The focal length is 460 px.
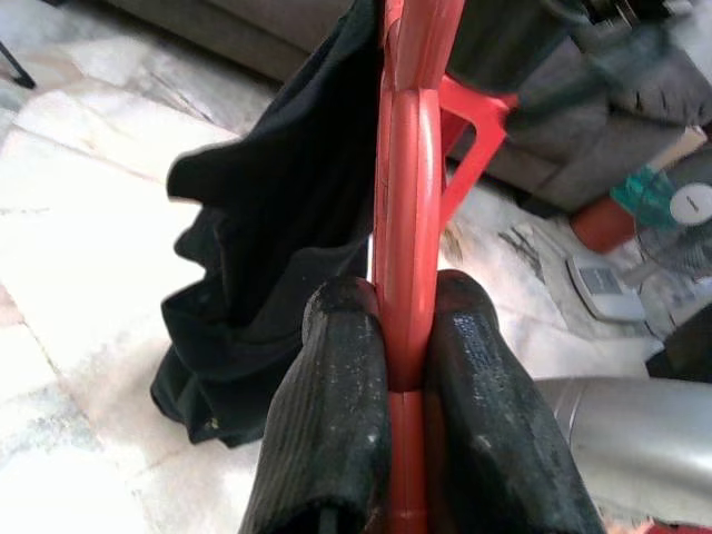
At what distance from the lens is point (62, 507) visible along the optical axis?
23.70 inches

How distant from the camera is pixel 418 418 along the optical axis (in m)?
0.071

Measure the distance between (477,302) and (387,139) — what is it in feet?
0.108

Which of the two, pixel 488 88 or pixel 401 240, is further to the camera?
pixel 488 88

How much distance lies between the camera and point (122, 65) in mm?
1098

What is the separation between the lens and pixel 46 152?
0.884 m

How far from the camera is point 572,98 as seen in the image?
18.2 centimetres

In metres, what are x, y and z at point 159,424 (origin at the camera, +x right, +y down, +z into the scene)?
(-0.321, 0.249, 0.714)

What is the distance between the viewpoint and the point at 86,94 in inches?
39.40

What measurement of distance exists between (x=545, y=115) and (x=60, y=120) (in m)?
1.060

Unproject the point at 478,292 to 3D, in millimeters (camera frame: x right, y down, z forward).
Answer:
(21, 4, 82)

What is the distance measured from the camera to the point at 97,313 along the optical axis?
762mm

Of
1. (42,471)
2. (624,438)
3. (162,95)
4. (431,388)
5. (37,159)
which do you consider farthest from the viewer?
(162,95)

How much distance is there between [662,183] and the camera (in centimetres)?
134.0

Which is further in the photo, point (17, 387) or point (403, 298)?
point (17, 387)

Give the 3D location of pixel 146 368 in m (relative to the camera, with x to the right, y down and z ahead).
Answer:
(-0.361, 0.170, 0.754)

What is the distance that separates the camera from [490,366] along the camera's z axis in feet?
0.208

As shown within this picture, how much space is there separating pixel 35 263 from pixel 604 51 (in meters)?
0.878

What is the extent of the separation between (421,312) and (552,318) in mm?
1413

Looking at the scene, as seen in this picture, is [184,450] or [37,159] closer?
[184,450]

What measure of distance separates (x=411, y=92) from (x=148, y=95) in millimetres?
1197

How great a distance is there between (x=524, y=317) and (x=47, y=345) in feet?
3.732

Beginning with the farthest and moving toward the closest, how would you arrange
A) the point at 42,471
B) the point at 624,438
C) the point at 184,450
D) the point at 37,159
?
the point at 37,159
the point at 184,450
the point at 42,471
the point at 624,438
